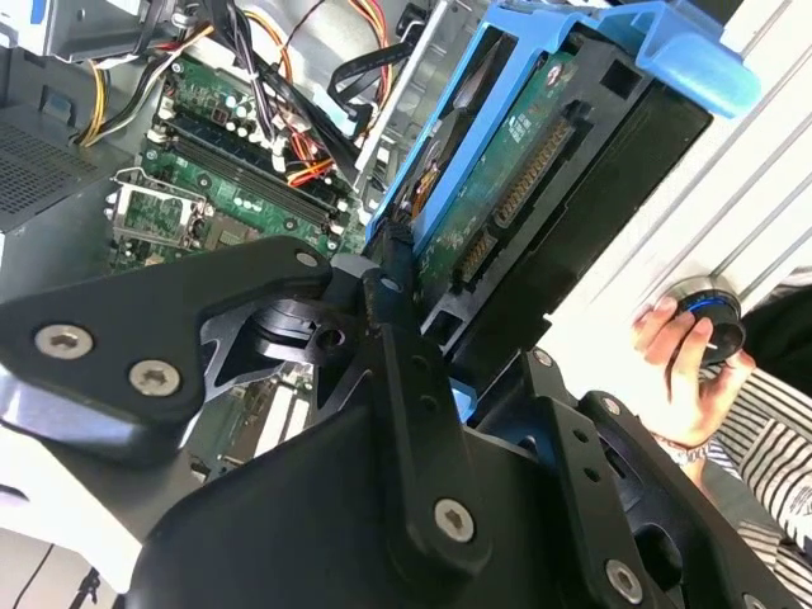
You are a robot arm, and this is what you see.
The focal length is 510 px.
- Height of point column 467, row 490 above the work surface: 360 millimeters
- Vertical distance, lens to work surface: 405 millimeters
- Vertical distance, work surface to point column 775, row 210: 0 millimeters
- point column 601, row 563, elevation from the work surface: 366 millimeters
